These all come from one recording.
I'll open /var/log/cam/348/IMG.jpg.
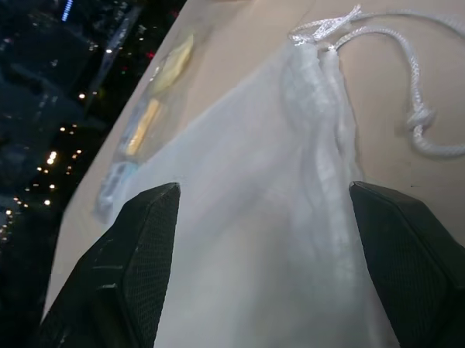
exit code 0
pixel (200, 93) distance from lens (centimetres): 32
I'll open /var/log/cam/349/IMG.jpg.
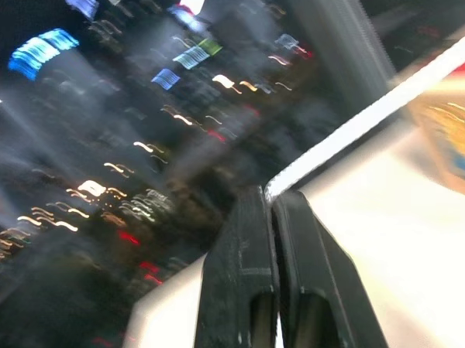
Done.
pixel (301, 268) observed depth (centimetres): 6
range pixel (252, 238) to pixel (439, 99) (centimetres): 28
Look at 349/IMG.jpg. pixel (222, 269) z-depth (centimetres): 6
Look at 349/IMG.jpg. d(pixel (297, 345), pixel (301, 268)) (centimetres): 2
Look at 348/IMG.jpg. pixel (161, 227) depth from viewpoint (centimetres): 8
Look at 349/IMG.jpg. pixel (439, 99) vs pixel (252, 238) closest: pixel (252, 238)
